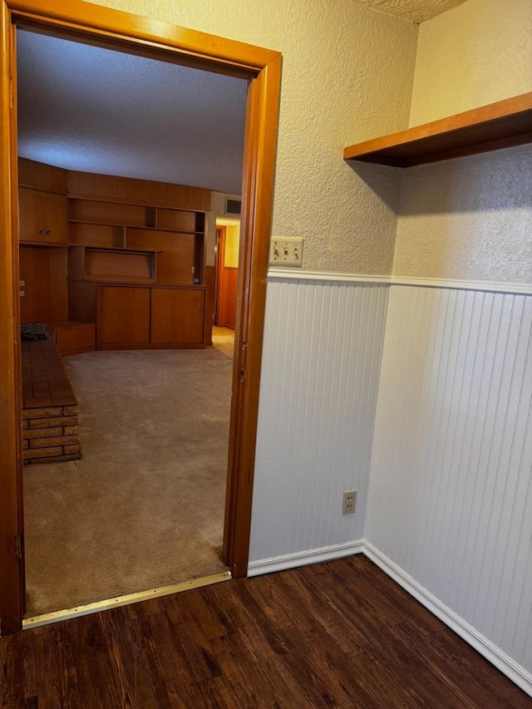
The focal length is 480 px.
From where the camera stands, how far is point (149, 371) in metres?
5.45

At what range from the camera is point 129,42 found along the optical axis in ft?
4.83

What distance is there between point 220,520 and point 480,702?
4.35 feet

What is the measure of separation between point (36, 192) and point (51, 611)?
5.24 meters

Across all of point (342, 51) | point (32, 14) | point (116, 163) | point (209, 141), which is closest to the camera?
point (32, 14)

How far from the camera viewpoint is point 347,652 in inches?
63.2

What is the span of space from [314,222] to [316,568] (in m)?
1.46

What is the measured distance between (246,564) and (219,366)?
398 centimetres

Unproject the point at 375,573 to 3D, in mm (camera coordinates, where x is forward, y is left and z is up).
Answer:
(2051, -472, -944)

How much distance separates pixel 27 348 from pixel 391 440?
11.8 ft

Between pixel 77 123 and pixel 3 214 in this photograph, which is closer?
pixel 3 214

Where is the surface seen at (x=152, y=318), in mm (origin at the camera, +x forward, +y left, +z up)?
(6715, 1604, 505)

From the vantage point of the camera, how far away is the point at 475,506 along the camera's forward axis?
1.67m

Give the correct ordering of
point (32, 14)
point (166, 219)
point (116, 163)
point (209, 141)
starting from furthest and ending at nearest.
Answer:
point (166, 219) → point (116, 163) → point (209, 141) → point (32, 14)

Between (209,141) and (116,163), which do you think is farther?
(116,163)

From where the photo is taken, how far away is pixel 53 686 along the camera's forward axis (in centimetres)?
142

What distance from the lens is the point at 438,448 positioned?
5.96ft

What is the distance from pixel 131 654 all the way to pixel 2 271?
1.28 m

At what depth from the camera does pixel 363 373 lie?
205cm

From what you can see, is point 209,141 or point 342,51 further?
point 209,141

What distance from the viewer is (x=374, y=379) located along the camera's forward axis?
6.82 ft

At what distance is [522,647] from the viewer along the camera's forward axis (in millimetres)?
1511

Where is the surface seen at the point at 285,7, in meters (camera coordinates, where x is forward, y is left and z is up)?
(1.64, -0.07, 1.19)
